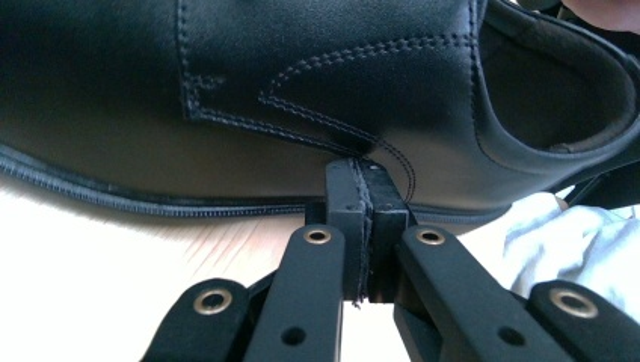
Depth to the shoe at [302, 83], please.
3.9 in
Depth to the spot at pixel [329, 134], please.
3.8 in
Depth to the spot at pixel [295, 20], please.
3.6 in
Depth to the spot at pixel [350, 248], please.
3.2 in
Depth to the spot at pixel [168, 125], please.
4.0 in
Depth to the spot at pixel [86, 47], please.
3.5 in
